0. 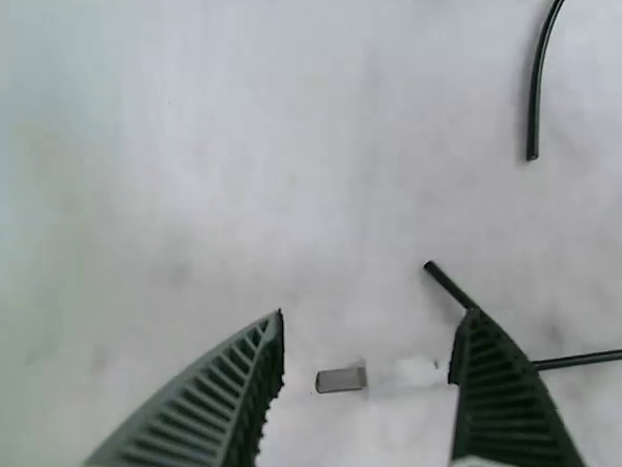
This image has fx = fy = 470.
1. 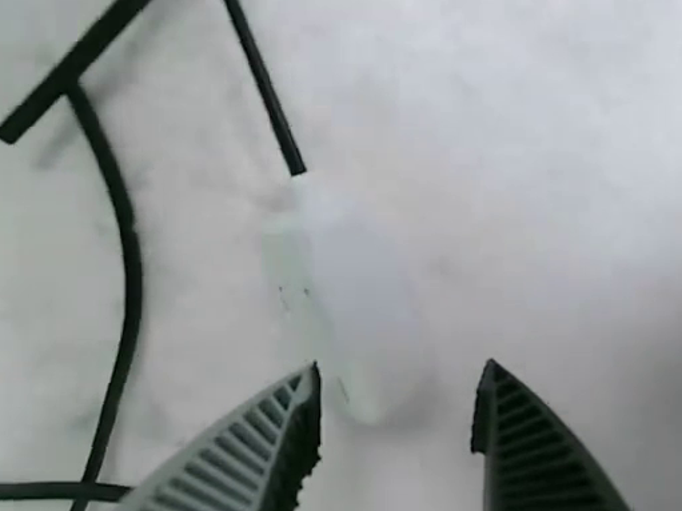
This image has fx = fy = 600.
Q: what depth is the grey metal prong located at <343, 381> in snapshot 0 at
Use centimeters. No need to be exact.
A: 16
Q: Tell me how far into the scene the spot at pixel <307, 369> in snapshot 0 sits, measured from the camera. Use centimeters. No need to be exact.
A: 16
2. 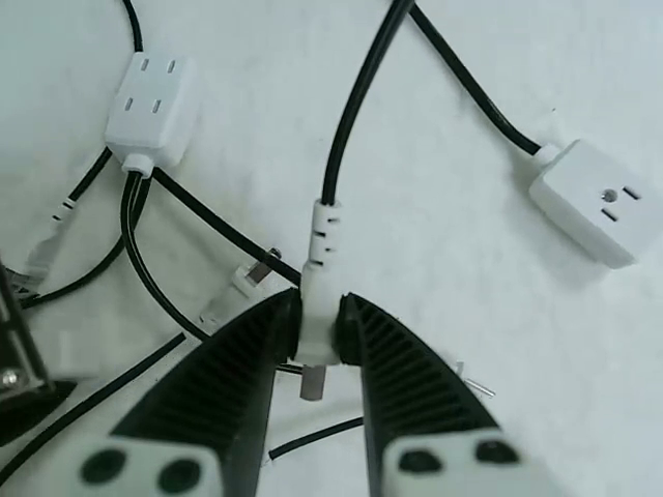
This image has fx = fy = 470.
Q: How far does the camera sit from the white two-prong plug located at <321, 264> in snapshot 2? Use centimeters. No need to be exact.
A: 13
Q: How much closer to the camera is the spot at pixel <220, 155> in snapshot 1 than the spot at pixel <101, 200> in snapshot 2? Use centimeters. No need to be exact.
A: 6
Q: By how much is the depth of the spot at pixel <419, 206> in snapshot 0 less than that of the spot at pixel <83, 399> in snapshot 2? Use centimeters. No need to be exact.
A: 3
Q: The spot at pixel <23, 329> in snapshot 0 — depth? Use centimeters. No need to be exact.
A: 18
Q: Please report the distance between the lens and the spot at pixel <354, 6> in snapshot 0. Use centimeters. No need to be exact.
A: 18
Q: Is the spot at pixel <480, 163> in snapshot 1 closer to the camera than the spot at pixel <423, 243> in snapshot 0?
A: Yes
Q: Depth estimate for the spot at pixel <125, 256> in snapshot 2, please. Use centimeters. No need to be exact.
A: 21
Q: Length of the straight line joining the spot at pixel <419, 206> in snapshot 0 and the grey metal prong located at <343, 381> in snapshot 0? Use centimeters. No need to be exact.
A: 7
